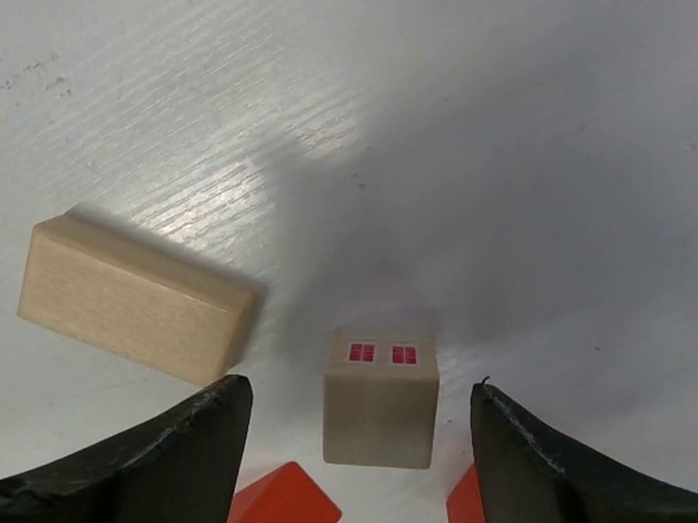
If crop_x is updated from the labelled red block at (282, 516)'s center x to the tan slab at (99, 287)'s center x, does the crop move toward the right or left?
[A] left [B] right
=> [A] left
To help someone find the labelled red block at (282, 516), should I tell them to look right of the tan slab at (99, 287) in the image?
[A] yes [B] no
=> [A] yes
